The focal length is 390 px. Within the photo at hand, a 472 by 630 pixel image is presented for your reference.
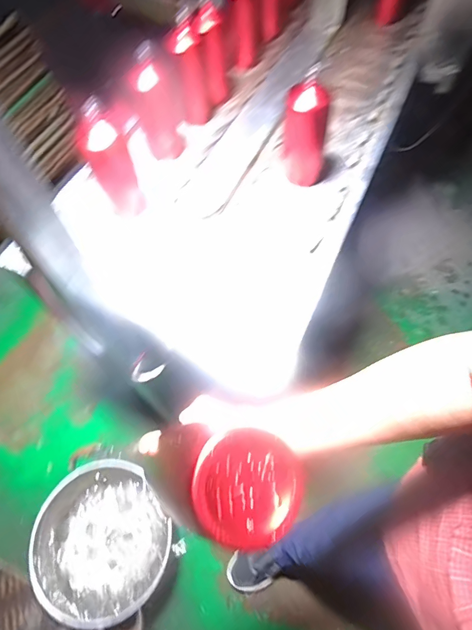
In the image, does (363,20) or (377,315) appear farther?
(377,315)

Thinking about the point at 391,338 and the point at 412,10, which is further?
the point at 391,338

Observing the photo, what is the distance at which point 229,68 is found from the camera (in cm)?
96.8

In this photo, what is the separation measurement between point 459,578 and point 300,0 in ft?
4.38

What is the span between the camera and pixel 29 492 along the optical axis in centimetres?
110.5

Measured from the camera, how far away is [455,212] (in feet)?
5.09

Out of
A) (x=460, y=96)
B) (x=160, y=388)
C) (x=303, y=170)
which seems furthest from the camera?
(x=460, y=96)

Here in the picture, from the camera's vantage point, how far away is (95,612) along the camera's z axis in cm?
86.6

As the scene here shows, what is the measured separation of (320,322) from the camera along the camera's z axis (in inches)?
53.88

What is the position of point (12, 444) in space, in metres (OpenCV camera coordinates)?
(-0.690, 0.399, 1.205)

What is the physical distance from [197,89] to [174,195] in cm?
22.3

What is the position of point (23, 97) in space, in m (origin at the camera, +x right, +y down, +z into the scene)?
(-0.781, -0.799, 1.439)

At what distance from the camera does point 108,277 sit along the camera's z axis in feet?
2.79

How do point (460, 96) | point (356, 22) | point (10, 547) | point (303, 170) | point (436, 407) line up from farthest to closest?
point (460, 96) > point (10, 547) > point (356, 22) > point (303, 170) > point (436, 407)

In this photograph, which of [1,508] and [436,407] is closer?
[436,407]

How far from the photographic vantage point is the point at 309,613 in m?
0.99

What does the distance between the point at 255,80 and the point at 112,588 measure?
1.23 meters

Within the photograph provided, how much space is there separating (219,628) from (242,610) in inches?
2.70

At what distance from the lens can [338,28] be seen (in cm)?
103.3

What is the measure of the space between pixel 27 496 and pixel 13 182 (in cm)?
104.9

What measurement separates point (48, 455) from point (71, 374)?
26.0 centimetres

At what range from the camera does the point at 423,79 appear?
41.51 inches

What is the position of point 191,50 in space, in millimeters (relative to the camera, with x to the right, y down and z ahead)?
(-86, -512, 757)
